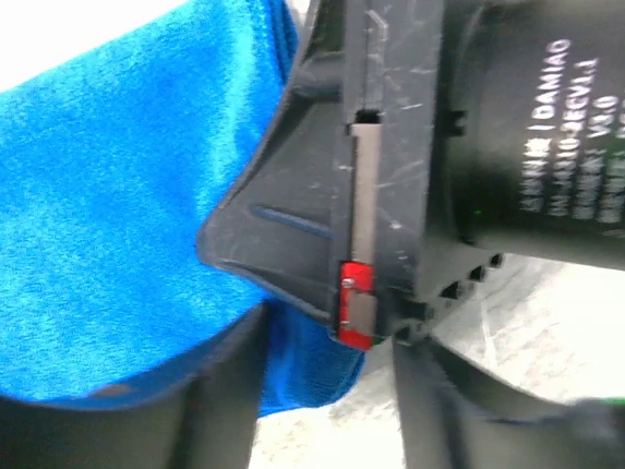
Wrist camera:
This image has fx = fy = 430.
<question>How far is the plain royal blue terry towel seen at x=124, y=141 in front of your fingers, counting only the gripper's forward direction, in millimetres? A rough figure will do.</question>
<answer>roughly 47 millimetres</answer>
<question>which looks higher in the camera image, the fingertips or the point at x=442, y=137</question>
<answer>the point at x=442, y=137</answer>
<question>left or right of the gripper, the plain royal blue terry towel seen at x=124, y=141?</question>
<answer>left</answer>
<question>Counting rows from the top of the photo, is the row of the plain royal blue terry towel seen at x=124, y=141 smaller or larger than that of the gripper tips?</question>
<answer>smaller</answer>
